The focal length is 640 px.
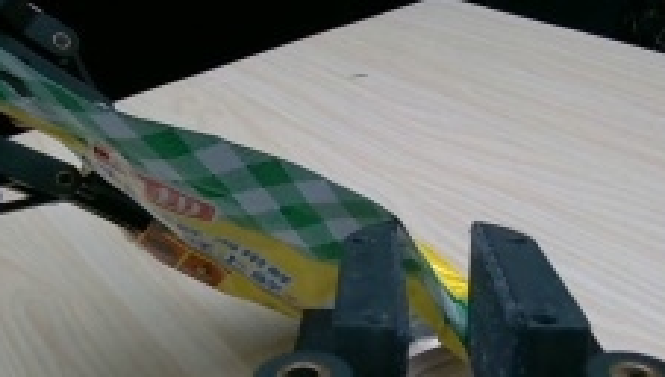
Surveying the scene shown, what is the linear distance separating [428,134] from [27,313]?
0.28 metres

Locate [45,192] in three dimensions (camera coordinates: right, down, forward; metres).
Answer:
(-0.083, 0.002, 0.191)

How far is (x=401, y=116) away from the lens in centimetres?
47.9

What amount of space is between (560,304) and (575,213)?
30.2cm

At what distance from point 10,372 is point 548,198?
0.30m

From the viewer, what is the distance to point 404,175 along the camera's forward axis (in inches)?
16.10

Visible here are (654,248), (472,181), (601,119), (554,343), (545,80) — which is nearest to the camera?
(554,343)

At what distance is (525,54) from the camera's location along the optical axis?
567 mm

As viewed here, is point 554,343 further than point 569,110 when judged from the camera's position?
No

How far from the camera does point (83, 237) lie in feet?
1.24

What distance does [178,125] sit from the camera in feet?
1.62

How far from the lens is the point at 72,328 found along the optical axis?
1.026 ft

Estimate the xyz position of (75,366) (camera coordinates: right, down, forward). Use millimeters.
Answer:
(-116, 81, 291)

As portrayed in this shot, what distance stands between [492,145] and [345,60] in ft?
0.64

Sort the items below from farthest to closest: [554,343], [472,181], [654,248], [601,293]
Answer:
[472,181], [654,248], [601,293], [554,343]

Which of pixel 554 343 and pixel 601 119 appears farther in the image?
pixel 601 119

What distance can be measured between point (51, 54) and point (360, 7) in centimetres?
143.4

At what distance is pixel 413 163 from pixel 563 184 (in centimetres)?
9.6

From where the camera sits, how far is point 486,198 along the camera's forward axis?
1.248 feet

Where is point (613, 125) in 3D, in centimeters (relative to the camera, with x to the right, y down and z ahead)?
(20.2, -4.5, 44.8)

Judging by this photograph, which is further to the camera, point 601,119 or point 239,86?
point 239,86

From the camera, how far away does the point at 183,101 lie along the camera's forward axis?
0.53 metres

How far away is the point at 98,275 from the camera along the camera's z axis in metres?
0.35
